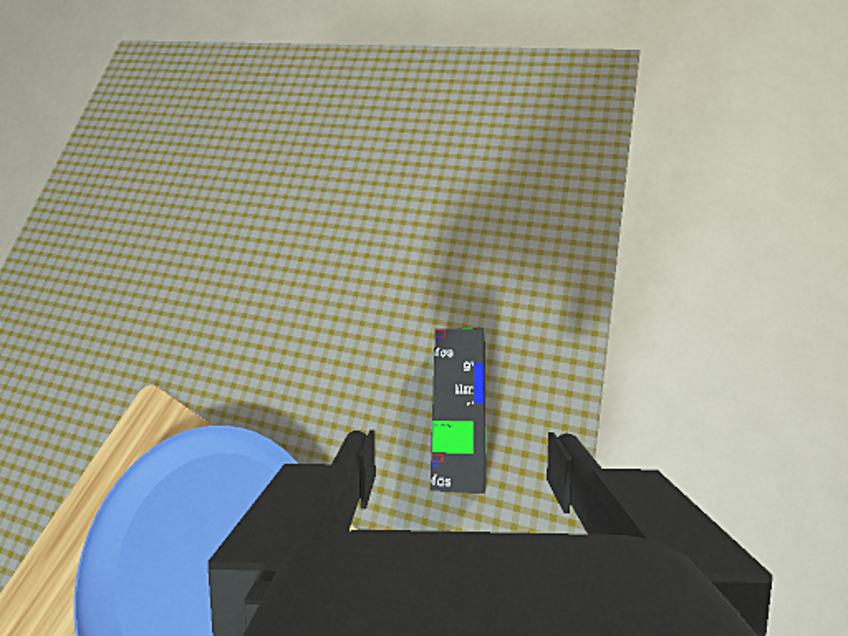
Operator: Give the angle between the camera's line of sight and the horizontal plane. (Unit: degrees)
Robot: 70
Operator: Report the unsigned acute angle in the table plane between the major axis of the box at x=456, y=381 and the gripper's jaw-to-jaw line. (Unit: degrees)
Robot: 89
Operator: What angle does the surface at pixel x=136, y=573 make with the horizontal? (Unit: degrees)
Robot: 0
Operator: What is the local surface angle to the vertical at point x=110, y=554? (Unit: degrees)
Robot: 66
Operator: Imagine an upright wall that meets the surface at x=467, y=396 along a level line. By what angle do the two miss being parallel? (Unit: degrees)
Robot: 90
